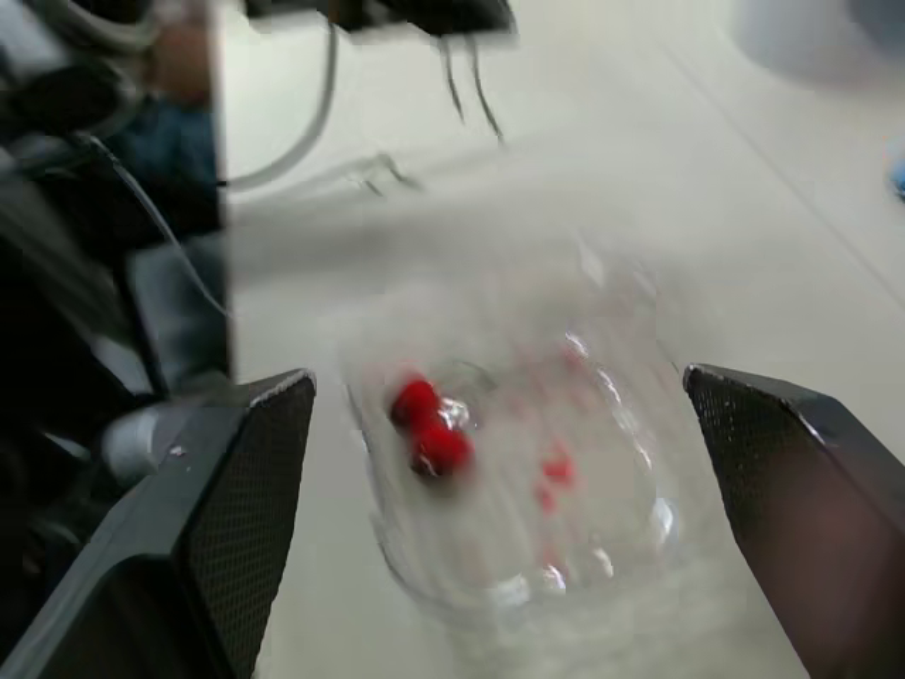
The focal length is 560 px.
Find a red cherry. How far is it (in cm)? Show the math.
Location: (416, 403)
Edge pixels: (395, 424), (432, 387)
Size in pixels = sqrt((432 - 395)^2 + (424 - 387)^2) = 52 px
Real size ≈ 2.8 cm
Distance from the camera = focal length * real size / size in pixels = 560 * 2.8 / 52 = 30.2 cm
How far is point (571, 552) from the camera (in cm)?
26.6
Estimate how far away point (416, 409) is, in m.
0.301
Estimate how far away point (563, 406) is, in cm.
30.7
